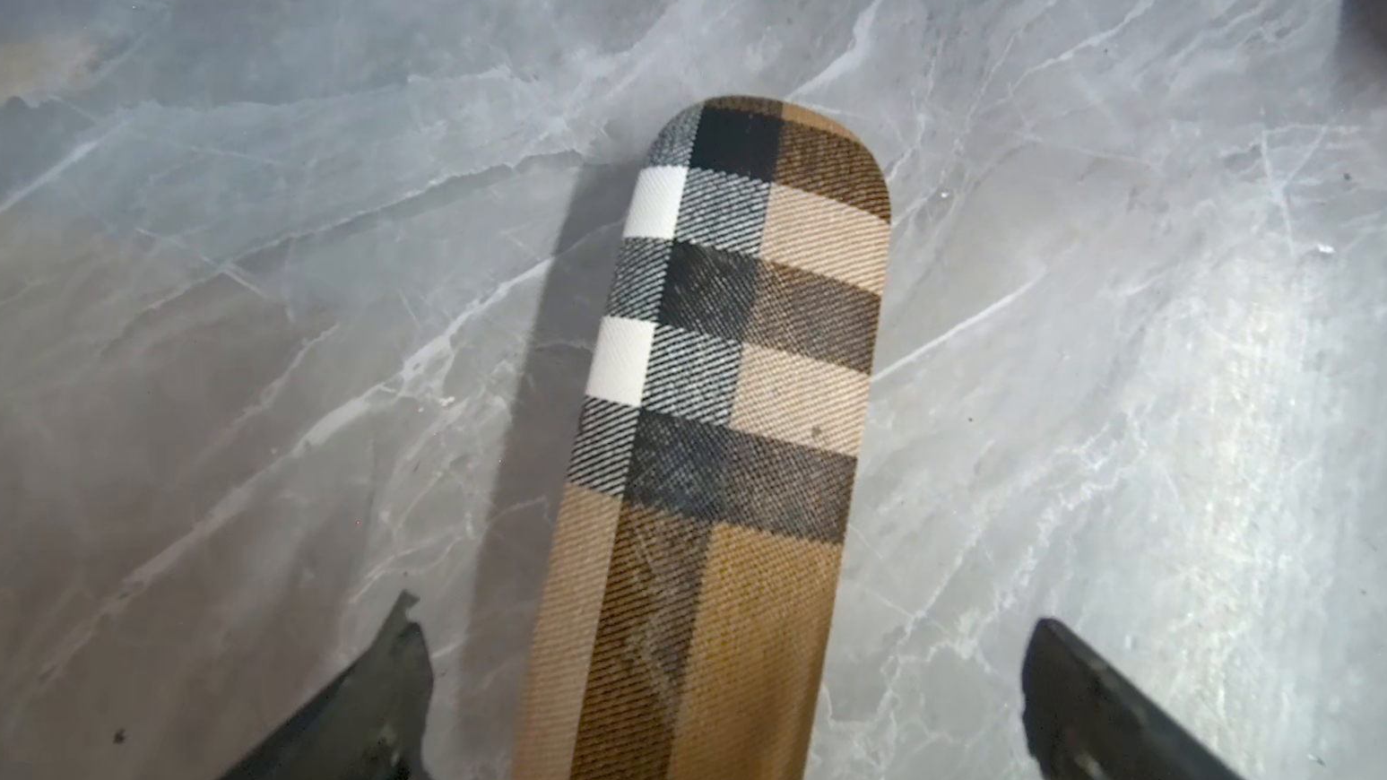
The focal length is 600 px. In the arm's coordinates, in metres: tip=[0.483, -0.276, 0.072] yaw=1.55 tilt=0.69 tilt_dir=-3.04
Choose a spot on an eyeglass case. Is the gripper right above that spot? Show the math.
Eyeglass case: at (717, 473)
Going straight down, the gripper lands at: (742, 621)
Error right in the picture ≈ -0.005 m
Error up in the picture ≈ 0.026 m
Picture right, in the arm's axes = (cos(yaw), sin(yaw)) = (cos(1.55), sin(1.55)) = (0.021, 1.000)
Picture up, in the arm's axes = (-sin(yaw), cos(yaw)) = (-1.000, 0.021)
Move = error right * picture right + error up * picture up = -0.005 * (0.021, 1.000) + 0.026 * (-1.000, 0.021) = (-0.026, -0.004) m
Target = tip + move = (0.483, -0.276) + (-0.026, -0.004) = (0.457, -0.280) m
Length of the move = sqrt((-0.026)^2 + (-0.004)^2) = 0.026 m
Lined up (within 0.02 m)? 0.026 >= 0.02, so no
